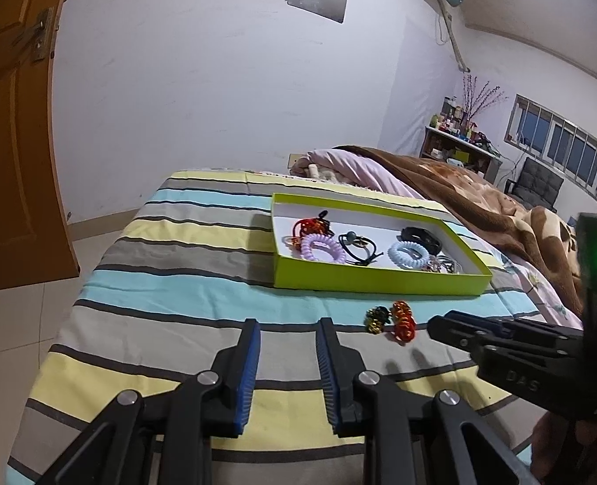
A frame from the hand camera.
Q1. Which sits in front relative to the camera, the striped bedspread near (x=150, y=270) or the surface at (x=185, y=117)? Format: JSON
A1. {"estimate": "striped bedspread near (x=150, y=270)"}

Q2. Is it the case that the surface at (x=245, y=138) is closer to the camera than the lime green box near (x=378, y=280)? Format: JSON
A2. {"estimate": false}

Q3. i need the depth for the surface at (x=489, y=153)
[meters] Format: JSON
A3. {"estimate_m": 1.794}

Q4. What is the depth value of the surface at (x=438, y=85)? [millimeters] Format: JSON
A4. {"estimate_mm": 1993}

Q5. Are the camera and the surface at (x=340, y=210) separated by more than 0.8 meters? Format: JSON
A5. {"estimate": false}

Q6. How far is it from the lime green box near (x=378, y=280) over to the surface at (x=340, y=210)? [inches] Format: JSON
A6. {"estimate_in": 5.9}

